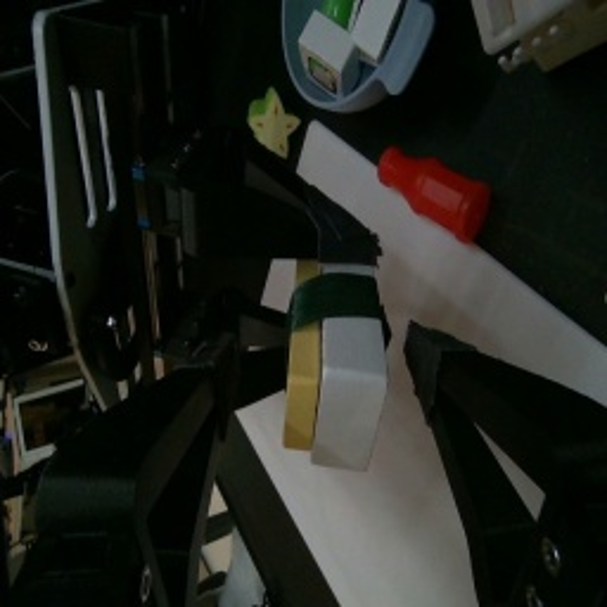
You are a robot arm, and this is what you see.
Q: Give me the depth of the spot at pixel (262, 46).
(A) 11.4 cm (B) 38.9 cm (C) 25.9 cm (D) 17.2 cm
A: (B)
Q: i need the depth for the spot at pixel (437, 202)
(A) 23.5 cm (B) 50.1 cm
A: (A)
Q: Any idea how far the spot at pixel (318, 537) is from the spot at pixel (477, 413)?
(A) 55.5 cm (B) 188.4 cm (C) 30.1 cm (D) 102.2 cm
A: (C)
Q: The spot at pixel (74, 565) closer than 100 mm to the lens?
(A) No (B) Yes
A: (B)
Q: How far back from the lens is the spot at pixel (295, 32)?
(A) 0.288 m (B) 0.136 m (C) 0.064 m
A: (A)
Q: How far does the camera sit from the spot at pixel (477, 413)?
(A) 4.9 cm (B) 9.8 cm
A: (B)
